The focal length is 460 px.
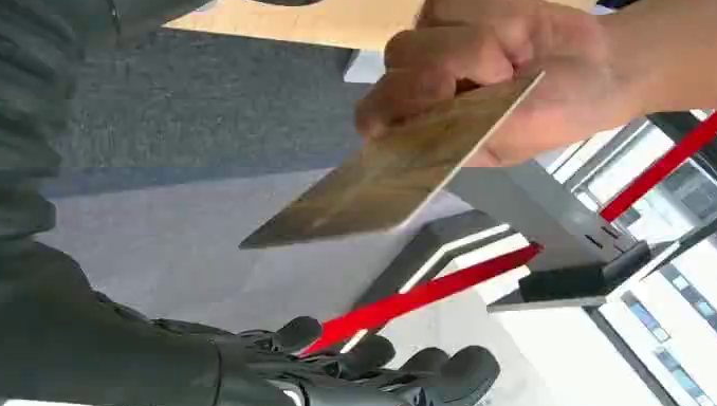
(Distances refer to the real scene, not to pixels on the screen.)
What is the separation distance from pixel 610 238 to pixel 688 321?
2792 millimetres

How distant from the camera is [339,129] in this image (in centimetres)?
176.3

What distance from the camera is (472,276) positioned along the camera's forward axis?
1.068m

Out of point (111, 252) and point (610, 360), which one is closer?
point (111, 252)

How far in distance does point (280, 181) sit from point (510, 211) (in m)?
0.968

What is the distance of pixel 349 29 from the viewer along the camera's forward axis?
0.353 m

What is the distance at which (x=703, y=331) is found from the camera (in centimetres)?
311.2

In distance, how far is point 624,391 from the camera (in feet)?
10.028

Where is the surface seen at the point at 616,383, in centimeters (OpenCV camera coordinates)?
(177.8, 124.5, 309.1)

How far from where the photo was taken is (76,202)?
1.363 m

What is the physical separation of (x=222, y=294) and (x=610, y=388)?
8.585 ft

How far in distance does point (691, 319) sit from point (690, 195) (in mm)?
887

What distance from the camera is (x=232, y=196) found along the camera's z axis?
5.738 feet

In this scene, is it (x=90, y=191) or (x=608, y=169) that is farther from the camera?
(x=608, y=169)

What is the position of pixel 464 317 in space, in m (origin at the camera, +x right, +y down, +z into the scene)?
(0.731, 0.788, 3.123)

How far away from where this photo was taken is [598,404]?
2904 millimetres

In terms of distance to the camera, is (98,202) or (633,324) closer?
(98,202)
